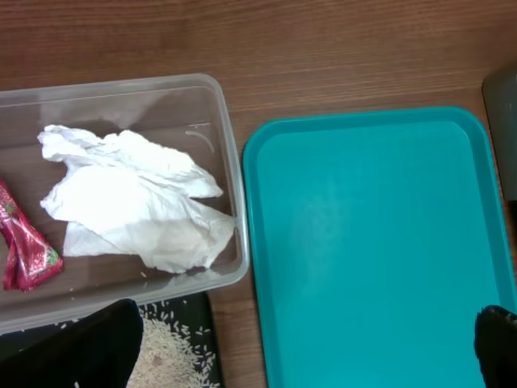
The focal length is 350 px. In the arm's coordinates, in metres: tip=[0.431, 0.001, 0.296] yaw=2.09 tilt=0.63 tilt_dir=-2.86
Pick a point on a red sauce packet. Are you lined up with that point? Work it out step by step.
Red sauce packet: pixel (18, 231)
Where the gripper would land, going straight down: (263, 265)
Offset right in the image ≈ -0.232 m
Offset up in the image ≈ 0.033 m
Image right, in the arm's axes = (cos(yaw), sin(yaw)) = (cos(2.09), sin(2.09)) = (-0.496, 0.868)
Image up, in the arm's axes = (-sin(yaw), cos(yaw)) = (-0.868, -0.496)
Move = offset right · image right + offset up · image up = -0.232 · (-0.496, 0.868) + 0.033 · (-0.868, -0.496) = (0.086, -0.218) m
Goal = tip + move = (0.431, 0.001) + (0.086, -0.218) = (0.517, -0.217) m
Distance to move = √(0.086² + (-0.218)²) = 0.234 m
Lined up (within 0.02 m)? 0.234 ≥ 0.02, so no
